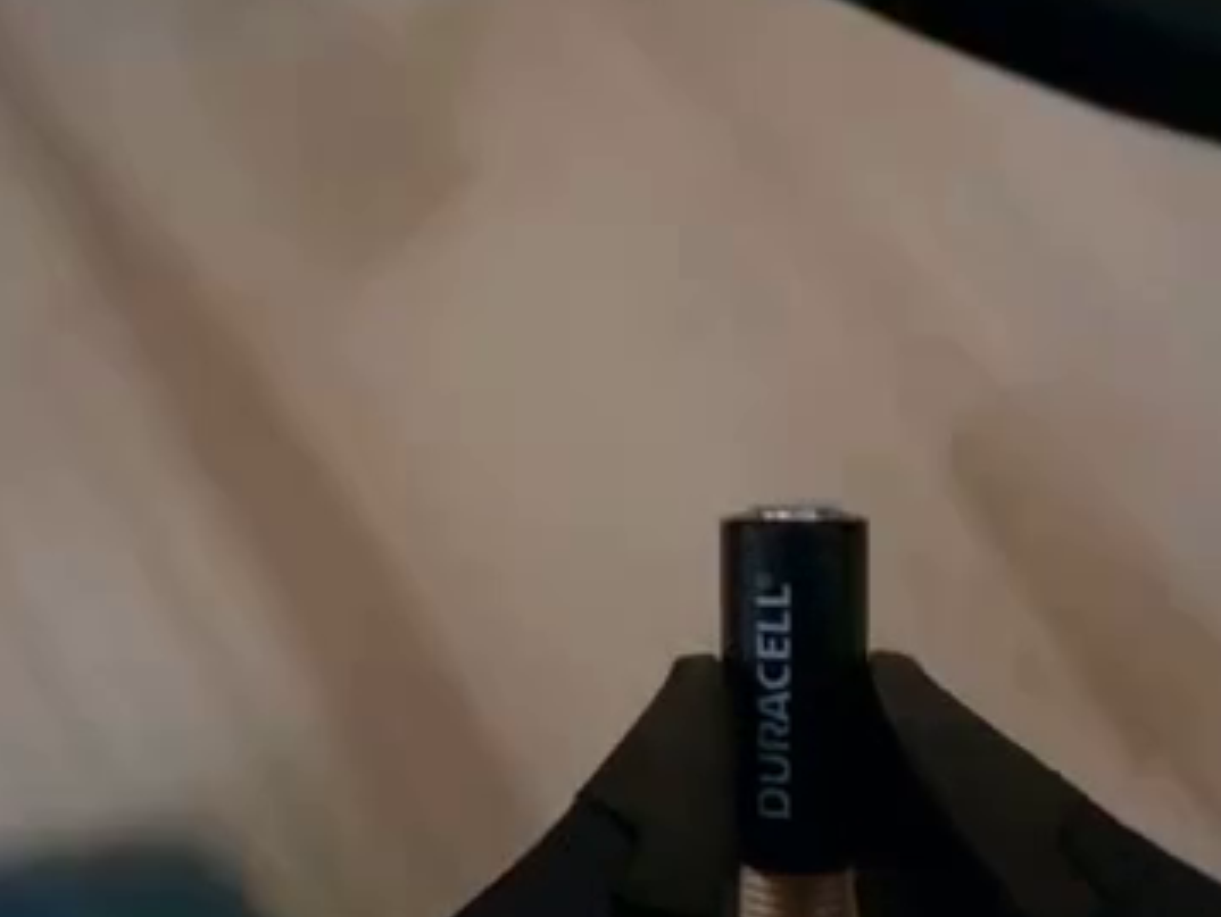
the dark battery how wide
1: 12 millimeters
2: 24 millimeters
1: 12 millimeters
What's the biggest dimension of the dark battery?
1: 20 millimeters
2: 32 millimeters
2: 32 millimeters
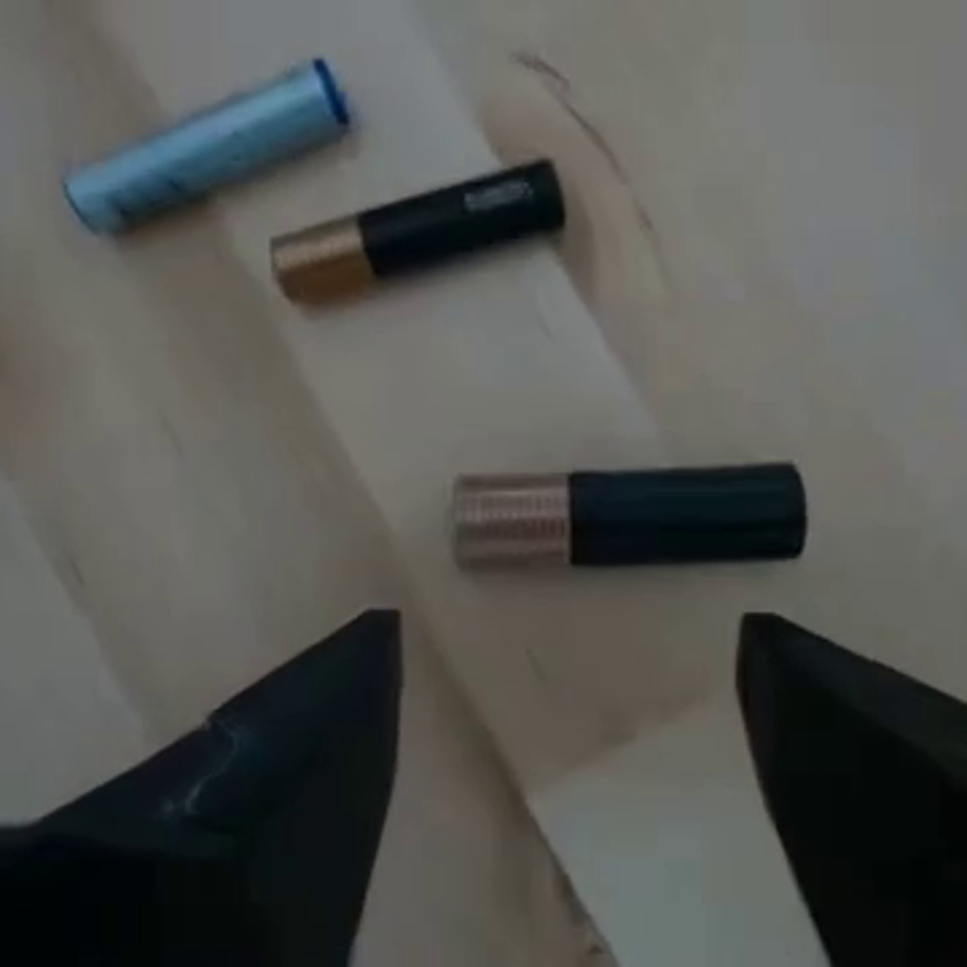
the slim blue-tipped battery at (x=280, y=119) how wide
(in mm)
10 millimeters
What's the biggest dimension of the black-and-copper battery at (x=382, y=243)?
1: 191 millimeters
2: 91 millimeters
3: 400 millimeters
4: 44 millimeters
4: 44 millimeters
